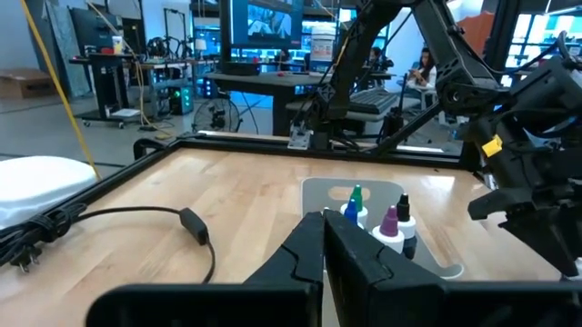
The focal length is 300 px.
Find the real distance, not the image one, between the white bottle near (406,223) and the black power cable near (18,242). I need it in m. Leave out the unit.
0.423
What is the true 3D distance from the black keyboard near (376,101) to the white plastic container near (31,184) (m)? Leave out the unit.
1.248
